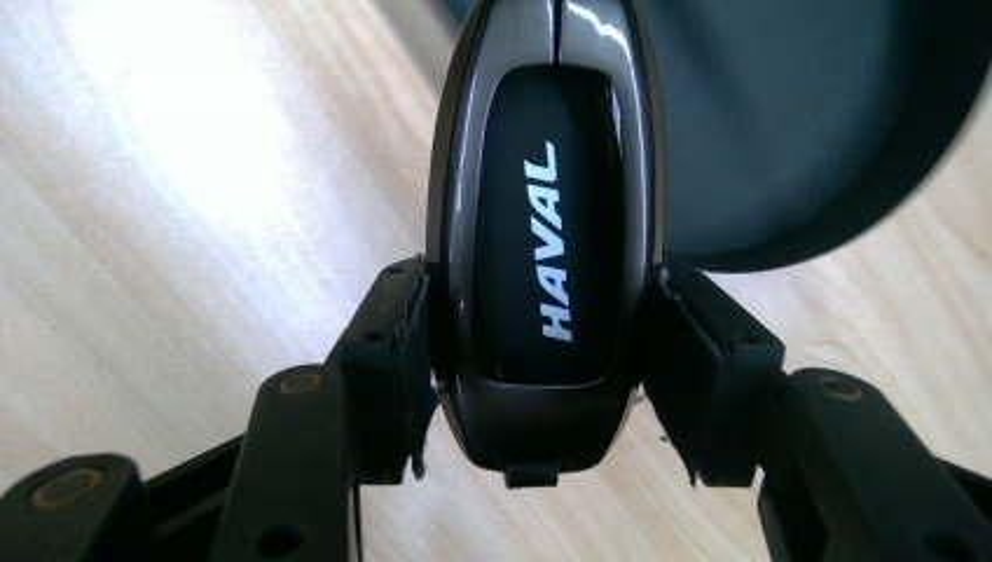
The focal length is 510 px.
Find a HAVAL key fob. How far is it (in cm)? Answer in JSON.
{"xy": [546, 160], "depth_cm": 7.6}
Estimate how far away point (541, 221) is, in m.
0.08
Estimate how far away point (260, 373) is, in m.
0.19
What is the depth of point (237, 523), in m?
0.05
